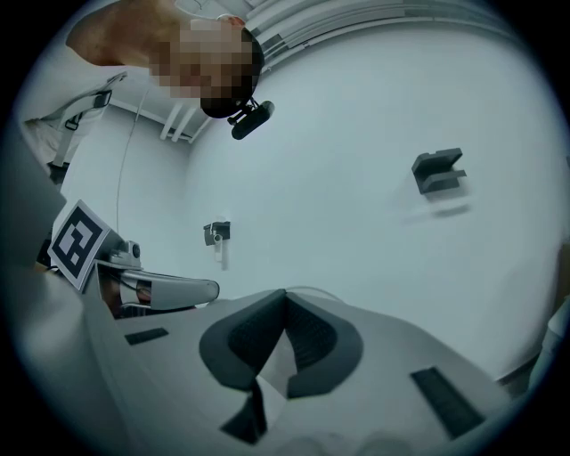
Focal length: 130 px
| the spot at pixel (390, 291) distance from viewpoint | 34 cm |
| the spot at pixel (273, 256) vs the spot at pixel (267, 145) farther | The spot at pixel (267, 145) |
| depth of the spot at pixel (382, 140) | 39 cm |
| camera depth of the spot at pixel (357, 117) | 44 cm |
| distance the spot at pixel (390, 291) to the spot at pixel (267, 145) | 89 cm |
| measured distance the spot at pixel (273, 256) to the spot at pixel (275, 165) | 46 cm |
